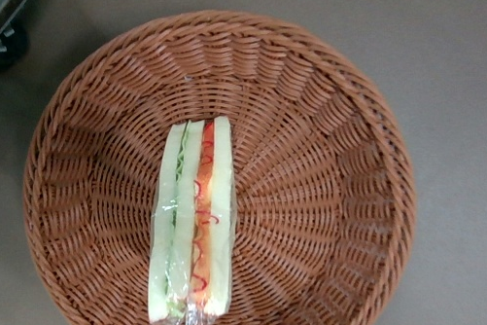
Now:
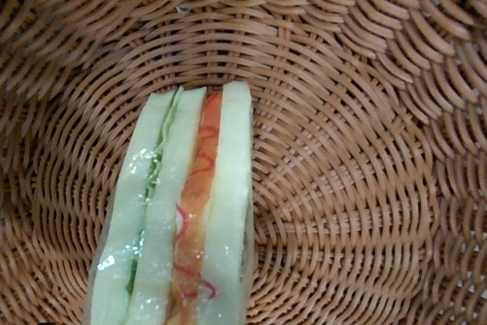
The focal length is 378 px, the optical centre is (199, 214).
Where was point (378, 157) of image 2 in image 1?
[304, 155]
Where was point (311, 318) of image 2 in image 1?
[275, 258]
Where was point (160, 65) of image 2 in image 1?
[176, 109]
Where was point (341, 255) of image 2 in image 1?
[289, 215]
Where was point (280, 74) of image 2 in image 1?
[245, 111]
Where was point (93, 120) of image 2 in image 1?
[134, 142]
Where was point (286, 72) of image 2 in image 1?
[248, 110]
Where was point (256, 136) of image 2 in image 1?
[234, 146]
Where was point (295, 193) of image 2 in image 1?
[258, 178]
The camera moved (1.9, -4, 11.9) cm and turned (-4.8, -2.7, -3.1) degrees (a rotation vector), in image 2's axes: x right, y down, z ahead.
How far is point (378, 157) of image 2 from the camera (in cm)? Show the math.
In image 1: (304, 155)
Lens distortion: small
Without the rotation = (304, 155) rotated by (4.8, 2.7, 3.1) degrees = (329, 127)
Parallax in x = 329 - 378 = -49 px
Pixels from centre = 329 - 199 = 130 px
Depth = (focal length * move right - pixels from centre * move ahead) / parallax = (378 * 1.9 - 130 * 11.9) / (-49) = (718.2 - 1547) / (-49) = -828.8 / (-49) = 16.9 cm
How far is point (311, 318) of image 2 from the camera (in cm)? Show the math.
In image 1: (275, 258)
Lens distortion: small
Without the rotation = (275, 258) rotated by (4.8, 2.7, 3.1) degrees = (291, 231)
Parallax in y = 231 - 318 = -87 px
Pixels from centre = 231 - 214 = 17 px
Depth = (focal length * move down - pixels from centre * move ahead) / parallax = (378 * (-4) - 17 * 11.9) / (-87) = (-1512 - 202.3) / (-87) = -1714.3 / (-87) = 19.7 cm
